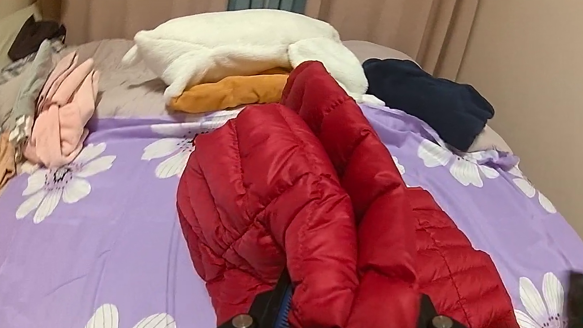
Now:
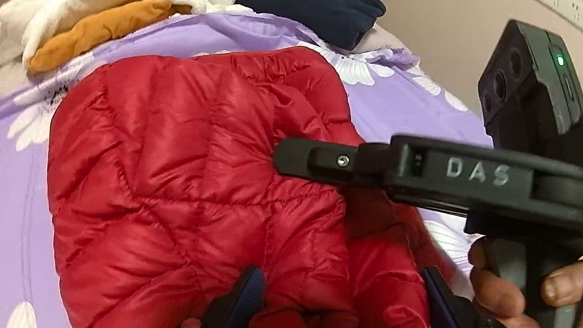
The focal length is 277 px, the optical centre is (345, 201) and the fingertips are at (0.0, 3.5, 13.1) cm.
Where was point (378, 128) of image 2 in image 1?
[486, 230]
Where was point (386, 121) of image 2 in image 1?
[492, 223]
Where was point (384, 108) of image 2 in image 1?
[490, 210]
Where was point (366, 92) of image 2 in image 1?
[476, 193]
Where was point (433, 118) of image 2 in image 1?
[528, 222]
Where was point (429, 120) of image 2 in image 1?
[525, 224]
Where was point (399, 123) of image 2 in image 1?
[501, 226]
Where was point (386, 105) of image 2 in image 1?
[492, 207]
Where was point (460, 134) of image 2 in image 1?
[548, 237]
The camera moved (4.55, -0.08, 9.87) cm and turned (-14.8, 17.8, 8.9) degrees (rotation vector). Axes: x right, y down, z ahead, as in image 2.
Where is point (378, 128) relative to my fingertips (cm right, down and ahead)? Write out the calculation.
Same point in image 1: (486, 230)
Lens distortion: too large to triangulate
Depth ≈ 28.0 cm
Right of the camera ≈ 3.5 cm
Down from the camera ≈ -7.7 cm
Offset = (right, down, depth) − fingertips = (3.5, -7.7, 28.0) − (0.0, 3.5, 13.1) = (3.5, -11.2, 14.9) cm
Between the fingers? no
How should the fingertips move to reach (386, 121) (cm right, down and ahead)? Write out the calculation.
Same point in image 1: (492, 223)
Lens distortion: too large to triangulate
Depth ≈ 29.4 cm
Right of the camera ≈ 4.6 cm
Down from the camera ≈ -8.9 cm
Offset = (right, down, depth) − fingertips = (4.6, -8.9, 29.4) − (0.0, 3.5, 13.1) = (4.6, -12.4, 16.3) cm
Between the fingers? no
